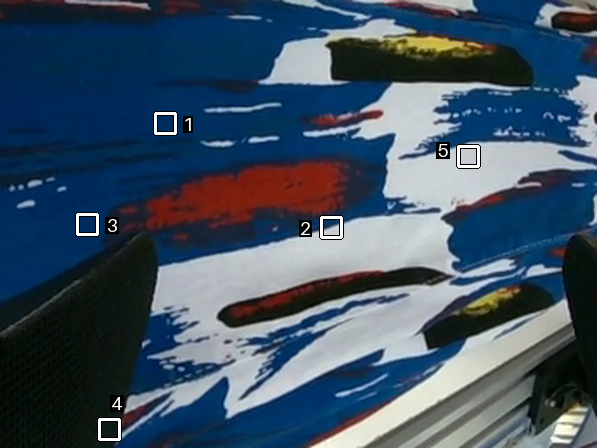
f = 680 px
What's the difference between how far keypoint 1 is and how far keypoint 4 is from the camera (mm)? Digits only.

111

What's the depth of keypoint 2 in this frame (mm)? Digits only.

308

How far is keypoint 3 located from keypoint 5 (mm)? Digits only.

203

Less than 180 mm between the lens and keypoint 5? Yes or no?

No.

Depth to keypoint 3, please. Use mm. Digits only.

233

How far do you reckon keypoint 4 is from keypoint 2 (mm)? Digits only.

190

